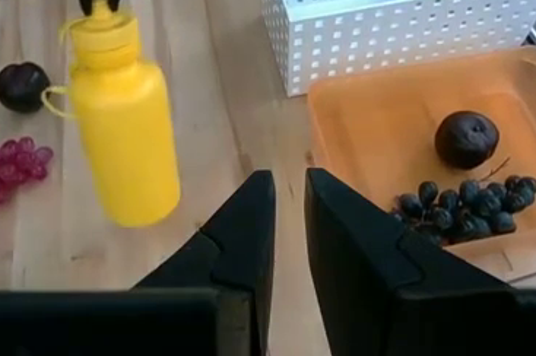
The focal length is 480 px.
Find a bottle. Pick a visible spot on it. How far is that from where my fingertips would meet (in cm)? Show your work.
Where the fingertips would meet: pixel (299, 196), depth ≈ 10.9 cm
Bottle: pixel (117, 91), depth ≈ 33.4 cm
Forward = object depth − fingertip depth = 33.4 − 10.9 = 22.5 cm
Right of the fingertips ≈ -10.6 cm
Down from the fingertips ≈ -3.6 cm
Distance = √(forward² + right² + down²) = √(22.5² + (-10.6)² + (-3.6)²) = 25.1 cm
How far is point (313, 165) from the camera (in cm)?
49.4
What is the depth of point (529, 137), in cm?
49.8
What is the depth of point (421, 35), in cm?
49.6
